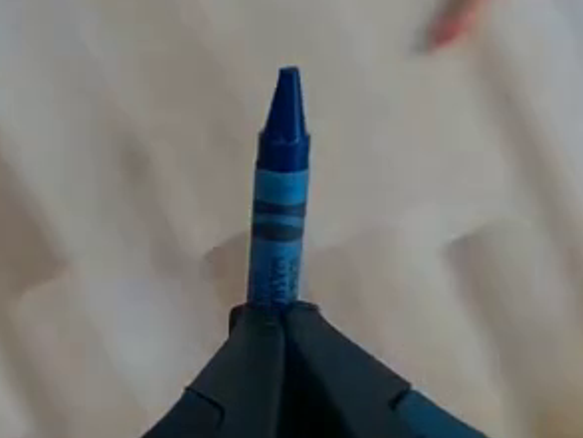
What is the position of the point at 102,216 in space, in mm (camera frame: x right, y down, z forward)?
(-72, -1, 239)

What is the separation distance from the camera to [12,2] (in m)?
0.222

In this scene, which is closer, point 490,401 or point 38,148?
point 38,148

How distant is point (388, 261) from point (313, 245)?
0.033 metres

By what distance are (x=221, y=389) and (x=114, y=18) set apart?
192 millimetres

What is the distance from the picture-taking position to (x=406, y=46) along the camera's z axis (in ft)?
0.853

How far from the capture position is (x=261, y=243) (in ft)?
0.334

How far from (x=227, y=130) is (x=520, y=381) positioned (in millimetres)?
168

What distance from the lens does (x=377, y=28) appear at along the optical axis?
25.6cm

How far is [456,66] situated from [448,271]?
83 mm

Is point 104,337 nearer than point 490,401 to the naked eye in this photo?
Yes

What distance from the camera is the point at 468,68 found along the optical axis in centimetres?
26.7

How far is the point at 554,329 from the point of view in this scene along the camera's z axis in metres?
0.292

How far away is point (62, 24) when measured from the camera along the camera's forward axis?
0.746 feet

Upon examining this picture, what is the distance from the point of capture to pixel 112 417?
0.817 feet

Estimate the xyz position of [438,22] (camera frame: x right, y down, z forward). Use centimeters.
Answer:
(5.7, -7.7, 26.2)

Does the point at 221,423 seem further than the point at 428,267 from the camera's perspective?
No

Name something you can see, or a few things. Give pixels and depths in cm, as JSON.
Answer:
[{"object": "blue crayon", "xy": [277, 182], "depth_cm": 9.8}]
